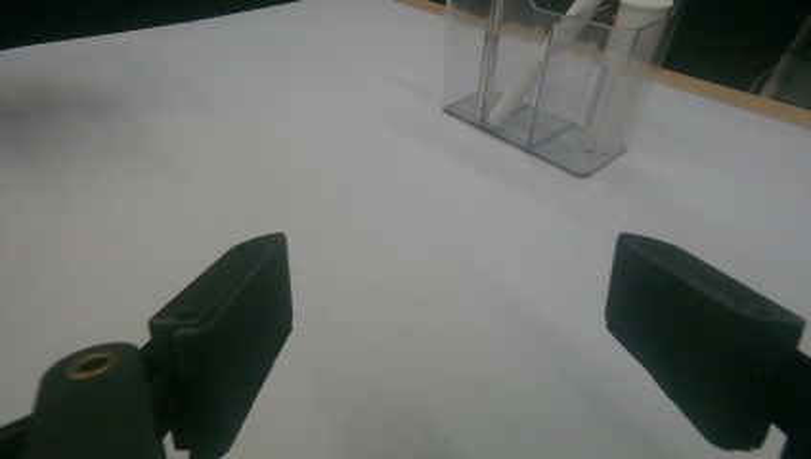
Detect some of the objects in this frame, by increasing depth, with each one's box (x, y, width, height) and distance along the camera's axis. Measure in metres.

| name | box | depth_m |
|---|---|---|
| white marker | [585, 0, 88, 153] | 0.225 |
| clear plastic pen holder | [444, 0, 229, 176] | 0.233 |
| white marker | [488, 0, 113, 128] | 0.254 |

